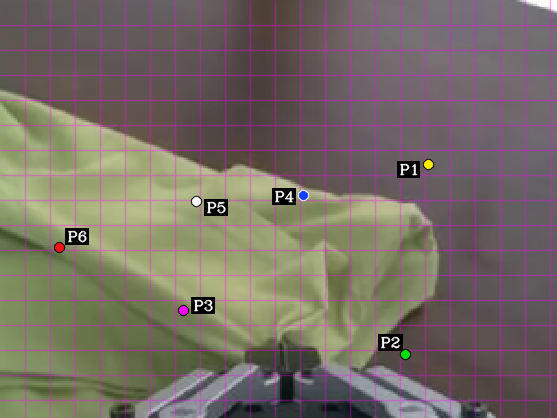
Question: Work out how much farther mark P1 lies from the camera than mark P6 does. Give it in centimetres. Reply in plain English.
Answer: Close to 10.4 centimetres.

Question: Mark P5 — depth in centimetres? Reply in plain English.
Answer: Estimated at 29.9 centimetres.

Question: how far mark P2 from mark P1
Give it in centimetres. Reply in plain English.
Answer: Just about 15.1 centimetres.

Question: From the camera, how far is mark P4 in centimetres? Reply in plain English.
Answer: 31.1 centimetres.

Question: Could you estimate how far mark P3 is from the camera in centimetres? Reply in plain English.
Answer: About 25.3 centimetres.

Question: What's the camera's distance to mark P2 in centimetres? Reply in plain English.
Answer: Mark P2 sits about 27.9 centimetres away.

